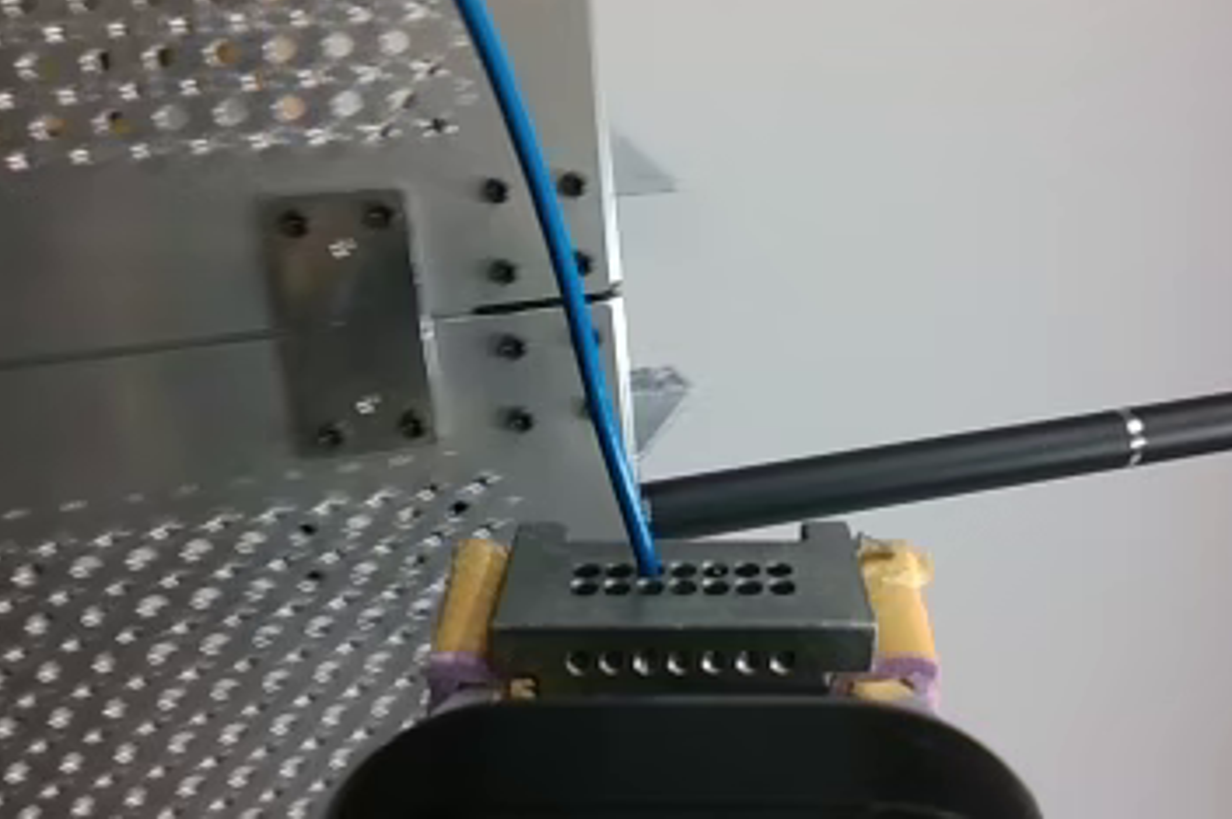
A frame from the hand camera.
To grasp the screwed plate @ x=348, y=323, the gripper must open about 2 inches.
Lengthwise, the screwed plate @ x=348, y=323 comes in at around 4 inches.
